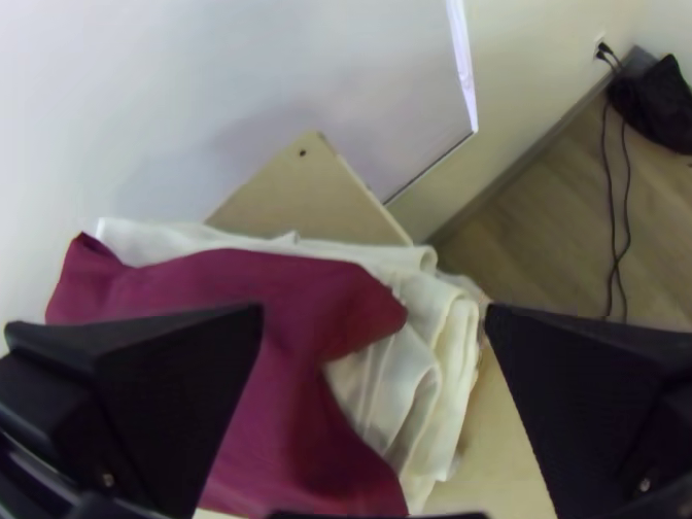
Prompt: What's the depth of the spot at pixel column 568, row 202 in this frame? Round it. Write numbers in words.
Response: one hundred one centimetres

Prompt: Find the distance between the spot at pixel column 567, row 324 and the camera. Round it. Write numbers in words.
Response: six centimetres

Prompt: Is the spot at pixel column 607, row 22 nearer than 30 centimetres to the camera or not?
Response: no

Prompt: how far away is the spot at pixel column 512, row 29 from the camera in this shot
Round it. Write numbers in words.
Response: forty-seven centimetres

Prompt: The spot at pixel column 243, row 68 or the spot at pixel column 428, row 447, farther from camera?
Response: the spot at pixel column 243, row 68

